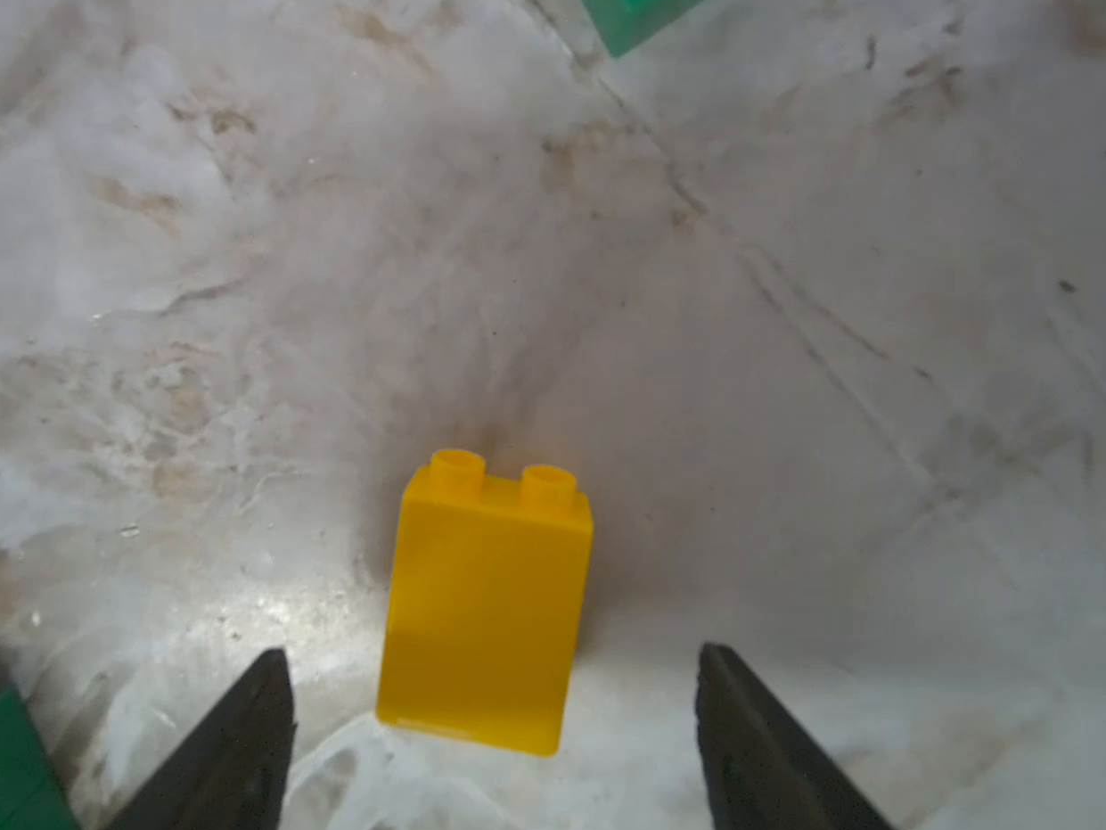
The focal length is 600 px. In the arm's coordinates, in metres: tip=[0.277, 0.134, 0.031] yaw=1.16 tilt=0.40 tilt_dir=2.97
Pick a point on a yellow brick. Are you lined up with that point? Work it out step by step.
Yellow brick: at (489, 567)
Where the gripper would land: (504, 665)
Gap right in the picture ≈ -0.002 m
Gap up in the picture ≈ 0.015 m
Picture right, in the arm's axes = (cos(yaw), sin(yaw)) = (cos(1.16), sin(1.16)) = (0.399, 0.917)
Picture up, in the arm's axes = (-sin(yaw), cos(yaw)) = (-0.917, 0.399)
Move = gap right × picture right + gap up × picture up = -0.002 × (0.399, 0.917) + 0.015 × (-0.917, 0.399) = (-0.015, 0.004) m
New position = tip + move = (0.277, 0.134) + (-0.015, 0.004) = (0.262, 0.138) m
Distance to move = √((-0.015)² + 0.004²) = 0.016 m
Lined up (within 0.02 m)? 0.016 < 0.02, so yes
